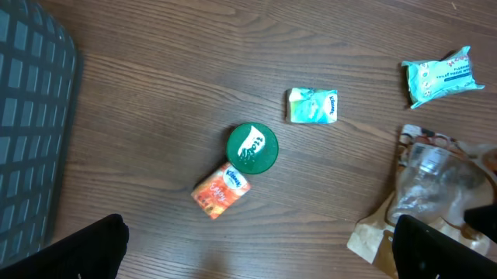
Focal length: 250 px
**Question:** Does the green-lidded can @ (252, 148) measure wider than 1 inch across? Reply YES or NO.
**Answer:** YES.

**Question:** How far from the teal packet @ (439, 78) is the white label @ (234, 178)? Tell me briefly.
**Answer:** Around 13.9 inches.

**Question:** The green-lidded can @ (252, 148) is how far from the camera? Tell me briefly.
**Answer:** Around 12.1 inches.

